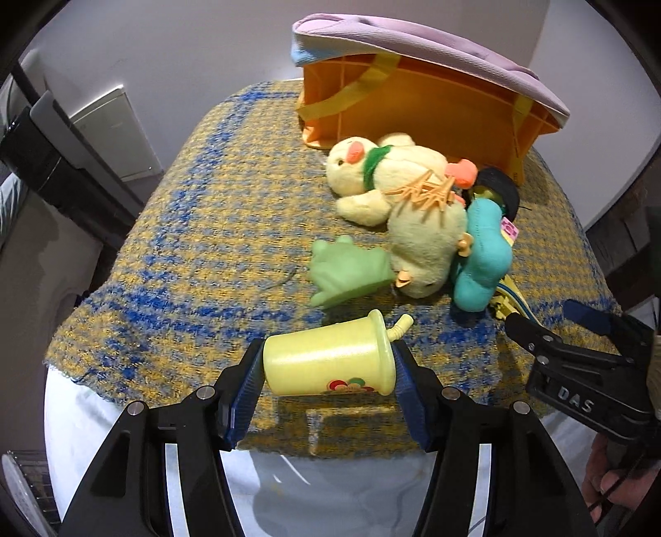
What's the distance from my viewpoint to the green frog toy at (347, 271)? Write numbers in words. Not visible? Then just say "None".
Five inches.
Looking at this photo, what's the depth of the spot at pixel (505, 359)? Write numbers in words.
Six inches.
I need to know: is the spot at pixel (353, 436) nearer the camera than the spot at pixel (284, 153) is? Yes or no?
Yes.
